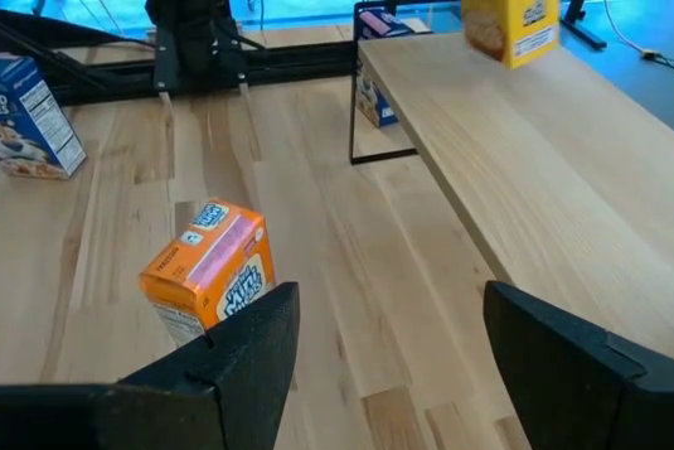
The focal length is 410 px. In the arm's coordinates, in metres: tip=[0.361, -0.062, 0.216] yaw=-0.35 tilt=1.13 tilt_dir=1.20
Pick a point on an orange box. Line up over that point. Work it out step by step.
Orange box: pixel (205, 272)
Going straight down, the gripper lands: below the picture
Error right in the picture ≈ -0.094 m
Error up in the picture ≈ 0.081 m
Picture right, in the arm's axes = (cos(yaw), sin(yaw)) = (cos(-0.35), sin(-0.35)) = (0.939, -0.343)
Picture up, in the arm's axes = (-sin(yaw), cos(yaw)) = (0.343, 0.939)
Move = error right × picture right + error up × picture up = -0.094 × (0.939, -0.343) + 0.081 × (0.343, 0.939) = (-0.060, 0.108) m
Goal = tip + move = (0.361, -0.062) + (-0.060, 0.108) = (0.301, 0.046) m
Distance to move = √((-0.060)² + 0.108²) = 0.124 m
Lined up before moving (within 0.02 m)? 0.124 ≥ 0.02, so no
